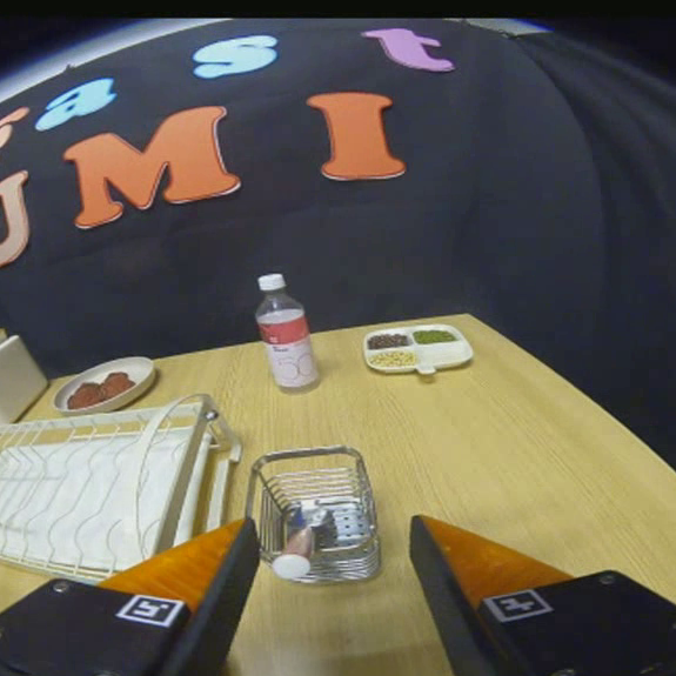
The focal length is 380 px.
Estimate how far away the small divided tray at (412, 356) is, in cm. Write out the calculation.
Actual size ≈ 17.1 cm
Opposite edges: (363, 349), (472, 349)
Apparent size = 472 - 363 = 109 px
Distance from the camera = focal length · actual size / apparent size = 380 · 17.1 / 109 = 59.6 cm
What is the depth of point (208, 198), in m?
0.607
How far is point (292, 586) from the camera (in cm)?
25.7
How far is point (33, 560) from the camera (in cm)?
27.4
